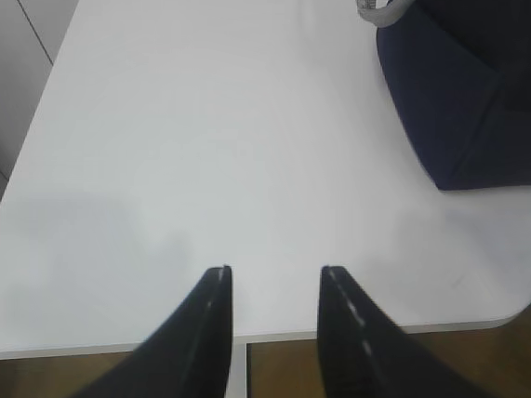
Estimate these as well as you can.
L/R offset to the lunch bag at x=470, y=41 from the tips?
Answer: Right 13.5 cm
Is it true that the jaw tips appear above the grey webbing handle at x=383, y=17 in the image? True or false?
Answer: False
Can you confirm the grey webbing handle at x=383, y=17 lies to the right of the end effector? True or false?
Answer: True
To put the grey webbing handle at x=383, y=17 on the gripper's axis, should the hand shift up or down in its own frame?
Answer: Up
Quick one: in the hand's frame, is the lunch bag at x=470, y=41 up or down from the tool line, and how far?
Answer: Up 4.7 cm
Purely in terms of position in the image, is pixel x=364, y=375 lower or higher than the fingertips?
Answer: Lower
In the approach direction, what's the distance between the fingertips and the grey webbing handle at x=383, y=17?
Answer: Approx. 27.6 cm
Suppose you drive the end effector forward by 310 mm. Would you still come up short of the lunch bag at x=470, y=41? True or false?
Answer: False
